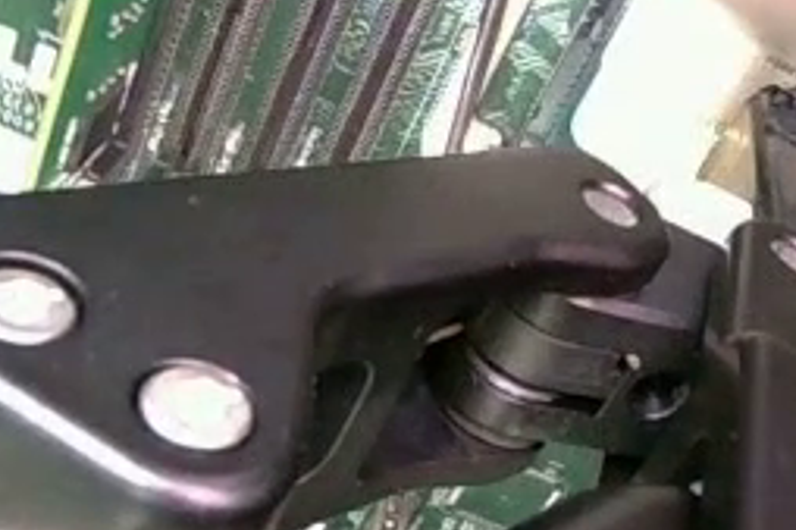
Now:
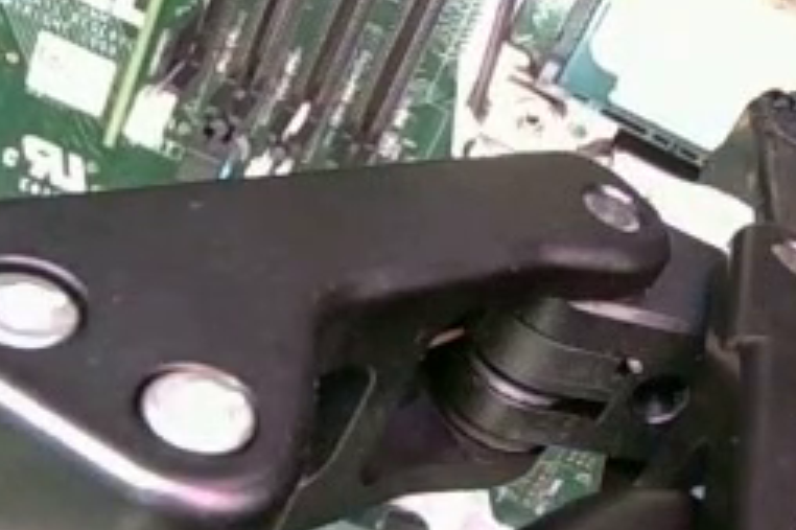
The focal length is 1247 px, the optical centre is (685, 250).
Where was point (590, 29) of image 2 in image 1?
[570, 106]
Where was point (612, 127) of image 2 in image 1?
hidden
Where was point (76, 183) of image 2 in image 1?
out of view
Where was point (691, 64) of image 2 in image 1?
[685, 147]
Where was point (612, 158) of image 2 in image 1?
hidden
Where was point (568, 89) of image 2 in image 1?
hidden
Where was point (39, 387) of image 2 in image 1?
on the gripper
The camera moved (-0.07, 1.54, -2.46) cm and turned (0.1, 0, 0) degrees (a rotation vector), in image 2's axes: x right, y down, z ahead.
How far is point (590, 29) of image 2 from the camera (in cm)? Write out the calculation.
In image 1: (570, 106)
Lens distortion: small
Without the rotation = (570, 106) rotated by (-0.1, 0, 0) degrees = (570, 108)
Shift in y = 108 − 29 = 79 px
Pixels from centre = 108 − 250 = -142 px
Depth = (focal length × move down − pixels from centre × move ahead) ÷ shift = (1247 × 1.54 − (-142) × (-2.46)) ÷ 79 = (1920.38 − 349.32) ÷ 79 = 1571.06 ÷ 79 = 19.9 cm
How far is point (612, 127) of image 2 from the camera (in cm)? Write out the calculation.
In image 1: hidden, so can't triangulate
Estimated depth ≈ 20.5 cm
